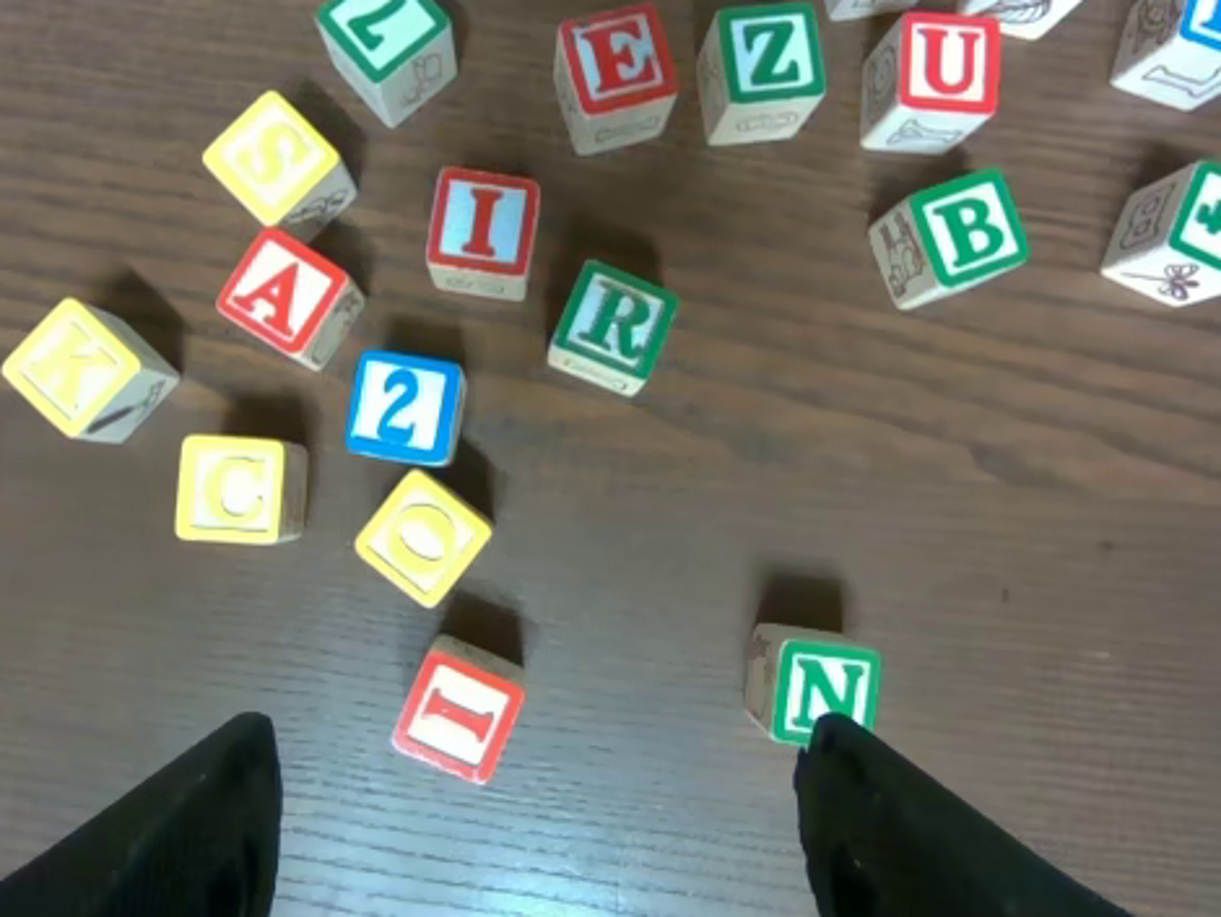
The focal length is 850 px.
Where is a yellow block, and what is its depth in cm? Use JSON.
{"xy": [427, 533], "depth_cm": 24.2}
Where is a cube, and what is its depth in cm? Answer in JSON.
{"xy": [1193, 240], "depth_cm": 25.0}
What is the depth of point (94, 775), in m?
0.267
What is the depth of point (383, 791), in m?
0.269
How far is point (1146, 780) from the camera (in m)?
0.274
